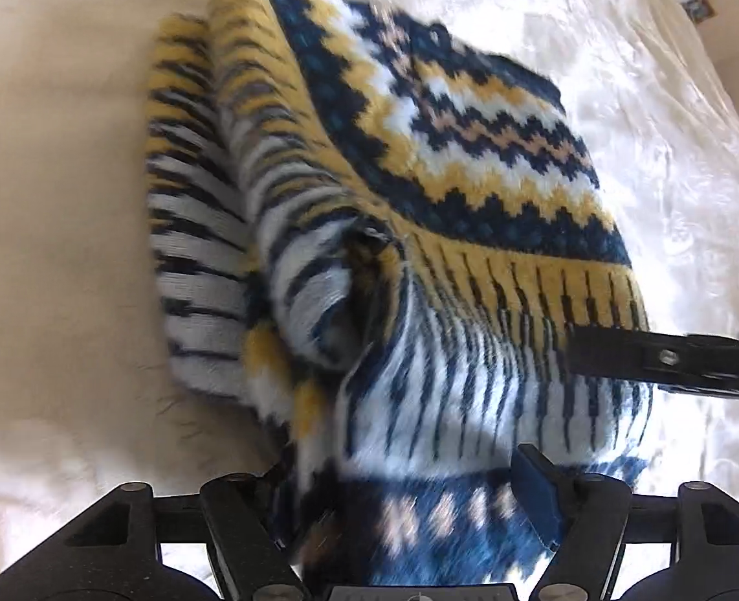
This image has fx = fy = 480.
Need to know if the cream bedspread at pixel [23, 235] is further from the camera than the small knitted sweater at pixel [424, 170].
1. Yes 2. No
2
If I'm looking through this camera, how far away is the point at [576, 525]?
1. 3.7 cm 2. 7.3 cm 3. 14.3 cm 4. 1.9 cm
2
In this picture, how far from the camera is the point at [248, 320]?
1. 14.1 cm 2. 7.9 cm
1
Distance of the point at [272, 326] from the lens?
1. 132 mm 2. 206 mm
1
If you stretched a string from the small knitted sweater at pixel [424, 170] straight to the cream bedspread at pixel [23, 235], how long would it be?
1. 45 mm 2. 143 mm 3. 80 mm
2
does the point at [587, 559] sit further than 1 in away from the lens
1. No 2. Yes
2
